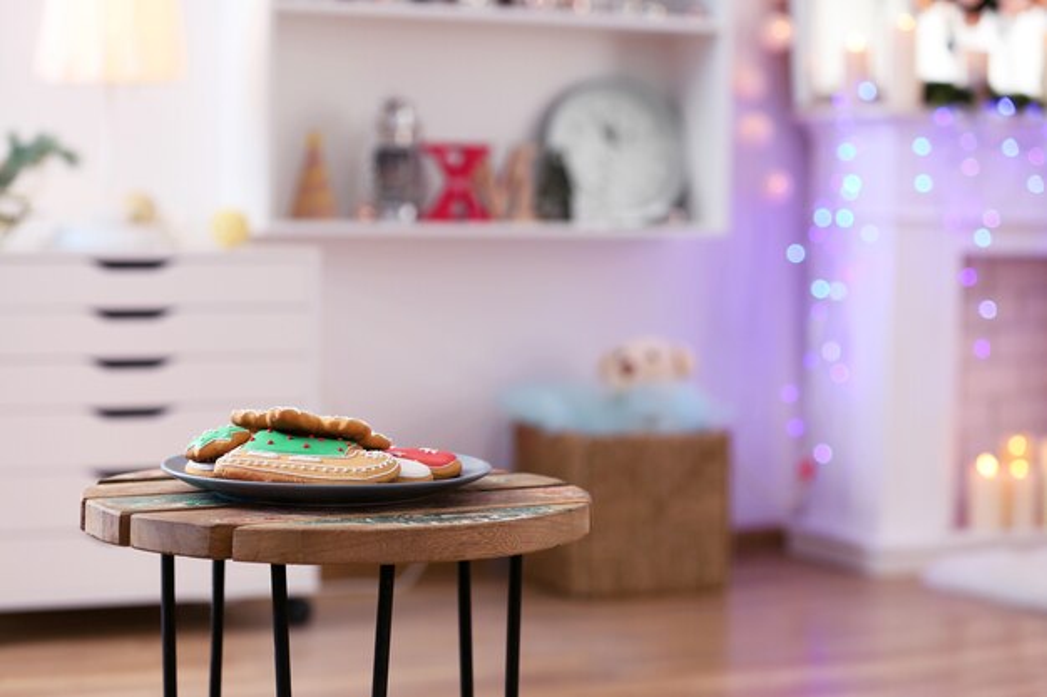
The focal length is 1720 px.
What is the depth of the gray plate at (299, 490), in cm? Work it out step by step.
Endpoints: (166, 473), (489, 473)
Physical span ≈ 30.4 cm
Span in the image = 489 - 166 = 323 px
Distance = focal length × physical span / span in the image = 1720 × 30.4 / 323 = 161.9 cm
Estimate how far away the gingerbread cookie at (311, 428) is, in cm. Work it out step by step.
Endpoints: (230, 416), (391, 440)
Physical span ≈ 15.9 cm
Span in the image = √((391 - 230)² + (440 - 416)²) = 163 px
Distance = focal length × physical span / span in the image = 1720 × 15.9 / 163 = 167.8 cm
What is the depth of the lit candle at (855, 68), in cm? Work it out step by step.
Endpoints: (854, 32), (857, 98)
Physical span ≈ 14.9 cm
Span in the image = √((857 - 854)² + (98 - 32)²) = 66 px
Distance = focal length × physical span / span in the image = 1720 × 14.9 / 66 = 388.3 cm
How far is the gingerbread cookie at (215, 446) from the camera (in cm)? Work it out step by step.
Endpoints: (187, 460), (241, 427)
Physical span ≈ 6.3 cm
Span in the image = √((241 - 187)² + (460 - 427)²) = 63 px
Distance = focal length × physical span / span in the image = 1720 × 6.3 / 63 = 172.0 cm
